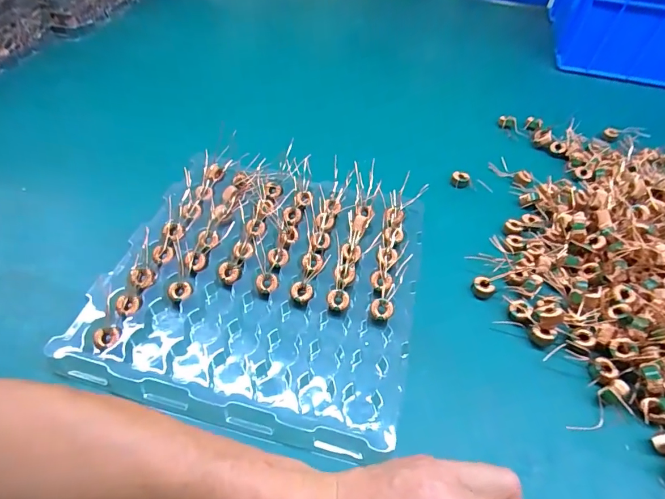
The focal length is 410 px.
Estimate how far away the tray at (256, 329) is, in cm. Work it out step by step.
Endpoints: (44, 344), (397, 437)
Real span ~ 35.8 cm
Span in pixels = sqrt((397 - 44)**2 + (437 - 344)**2) = 365 px
Depth = focal length * real span / span in pixels = 410 * 35.8 / 365 = 40.2 cm
